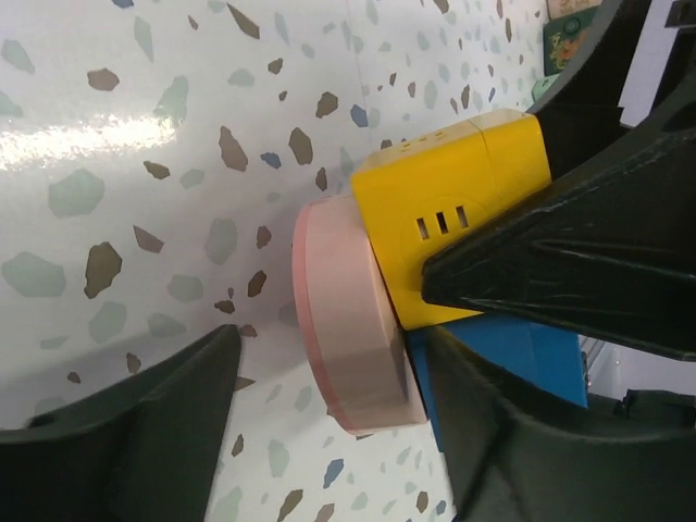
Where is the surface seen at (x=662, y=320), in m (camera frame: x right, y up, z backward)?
(0.085, -0.015, -0.116)

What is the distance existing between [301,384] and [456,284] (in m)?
0.129

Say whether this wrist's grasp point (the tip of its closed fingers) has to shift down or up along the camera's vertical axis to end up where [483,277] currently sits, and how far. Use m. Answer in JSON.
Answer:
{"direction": "up", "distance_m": 0.020}

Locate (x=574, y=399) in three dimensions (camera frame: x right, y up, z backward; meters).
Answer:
(0.074, -0.046, -0.142)

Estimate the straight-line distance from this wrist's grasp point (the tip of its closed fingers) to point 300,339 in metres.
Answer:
0.082

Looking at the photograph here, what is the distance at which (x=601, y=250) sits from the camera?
11.5 centimetres

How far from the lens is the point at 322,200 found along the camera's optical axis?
15.8 centimetres

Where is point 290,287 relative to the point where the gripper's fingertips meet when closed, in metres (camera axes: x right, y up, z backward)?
(-0.025, 0.012, -0.071)

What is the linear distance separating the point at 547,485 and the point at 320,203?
0.385ft

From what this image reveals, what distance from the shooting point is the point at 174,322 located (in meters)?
0.176

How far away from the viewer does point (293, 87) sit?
0.697 feet

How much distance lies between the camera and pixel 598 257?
11.6 centimetres

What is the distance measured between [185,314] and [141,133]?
0.075 meters

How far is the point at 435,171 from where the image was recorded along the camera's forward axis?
12.6 cm

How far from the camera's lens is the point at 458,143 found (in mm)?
126

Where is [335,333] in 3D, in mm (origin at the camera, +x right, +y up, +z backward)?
(-6, -21, -130)

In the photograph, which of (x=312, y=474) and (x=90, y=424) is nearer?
(x=90, y=424)

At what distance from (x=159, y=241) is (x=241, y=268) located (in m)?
0.040

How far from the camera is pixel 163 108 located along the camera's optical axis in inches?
6.59

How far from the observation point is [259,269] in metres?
0.205

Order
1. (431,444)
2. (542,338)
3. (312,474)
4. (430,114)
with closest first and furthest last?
(542,338)
(312,474)
(430,114)
(431,444)

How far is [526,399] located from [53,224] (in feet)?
0.509

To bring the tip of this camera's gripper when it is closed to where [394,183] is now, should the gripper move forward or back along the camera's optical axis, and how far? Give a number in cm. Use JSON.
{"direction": "back", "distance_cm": 1.9}

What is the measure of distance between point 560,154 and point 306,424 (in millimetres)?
184

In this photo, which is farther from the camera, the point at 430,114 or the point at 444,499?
the point at 444,499

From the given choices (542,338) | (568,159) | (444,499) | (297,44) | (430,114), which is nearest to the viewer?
(542,338)

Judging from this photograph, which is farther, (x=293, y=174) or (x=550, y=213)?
(x=293, y=174)
